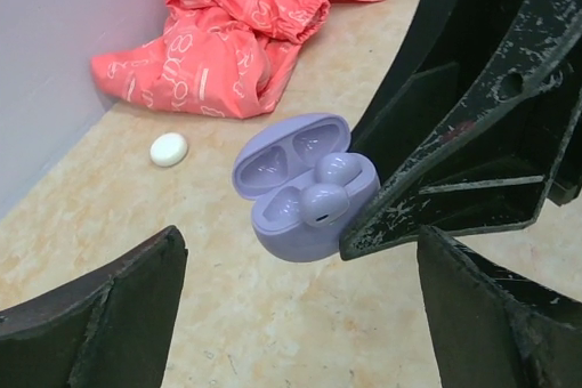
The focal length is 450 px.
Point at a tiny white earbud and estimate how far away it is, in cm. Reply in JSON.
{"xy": [337, 168], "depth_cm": 15.4}
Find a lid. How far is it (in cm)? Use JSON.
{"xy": [287, 148], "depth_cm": 15.7}
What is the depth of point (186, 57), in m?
0.574
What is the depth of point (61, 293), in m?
0.092
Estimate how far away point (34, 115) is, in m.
0.610
